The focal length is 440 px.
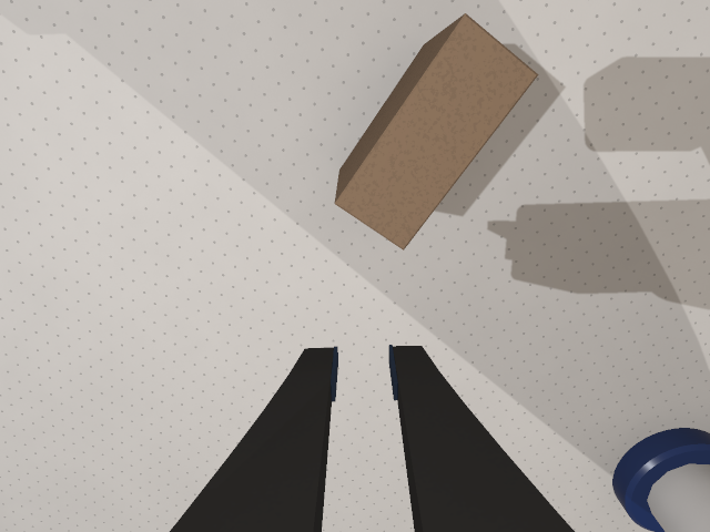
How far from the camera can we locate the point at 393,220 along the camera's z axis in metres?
0.181

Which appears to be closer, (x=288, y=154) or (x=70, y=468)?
(x=288, y=154)

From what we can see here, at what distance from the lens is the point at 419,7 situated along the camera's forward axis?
0.239 metres

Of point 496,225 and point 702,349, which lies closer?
point 496,225

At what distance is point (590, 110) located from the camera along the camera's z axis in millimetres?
258

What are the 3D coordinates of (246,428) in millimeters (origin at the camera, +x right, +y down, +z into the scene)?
(-82, 122, 335)

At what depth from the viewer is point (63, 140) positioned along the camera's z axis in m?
0.260

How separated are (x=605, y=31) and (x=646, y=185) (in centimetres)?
9.5

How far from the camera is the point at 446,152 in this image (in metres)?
0.172

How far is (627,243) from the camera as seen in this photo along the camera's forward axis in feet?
0.941

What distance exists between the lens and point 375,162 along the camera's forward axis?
17.3 cm

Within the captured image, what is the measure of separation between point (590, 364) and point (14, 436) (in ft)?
1.409

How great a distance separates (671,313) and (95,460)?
0.436m

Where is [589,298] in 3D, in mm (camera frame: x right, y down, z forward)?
(159, 22, 300)

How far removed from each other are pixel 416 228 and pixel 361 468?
242 mm

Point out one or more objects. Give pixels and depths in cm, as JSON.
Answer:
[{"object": "box", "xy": [430, 130], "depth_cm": 16.9}]

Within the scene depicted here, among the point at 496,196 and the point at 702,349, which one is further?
the point at 702,349

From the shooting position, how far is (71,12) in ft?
0.780
